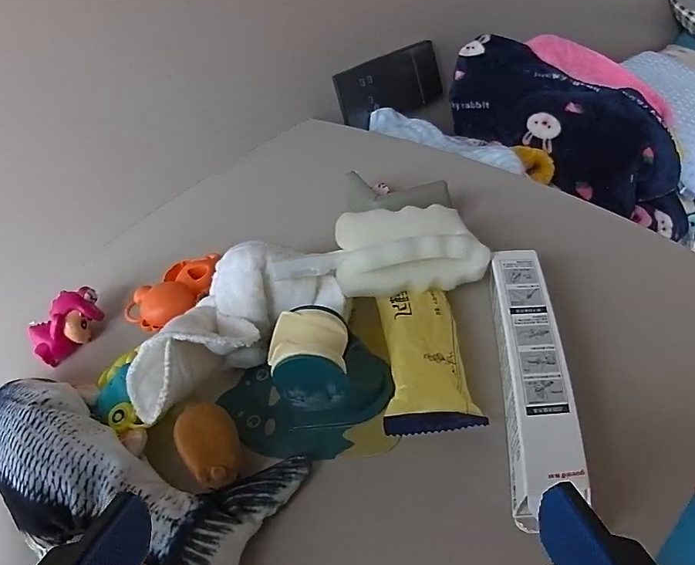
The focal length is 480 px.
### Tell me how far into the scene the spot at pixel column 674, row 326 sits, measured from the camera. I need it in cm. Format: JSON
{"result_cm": 21.8}

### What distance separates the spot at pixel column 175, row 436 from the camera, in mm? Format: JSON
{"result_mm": 203}

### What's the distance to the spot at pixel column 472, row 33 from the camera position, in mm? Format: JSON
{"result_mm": 640}

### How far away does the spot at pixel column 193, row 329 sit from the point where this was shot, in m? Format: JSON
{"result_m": 0.221}

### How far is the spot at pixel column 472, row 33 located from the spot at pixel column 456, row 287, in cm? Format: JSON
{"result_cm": 54.8}

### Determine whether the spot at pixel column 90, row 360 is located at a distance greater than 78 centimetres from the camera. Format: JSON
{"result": false}

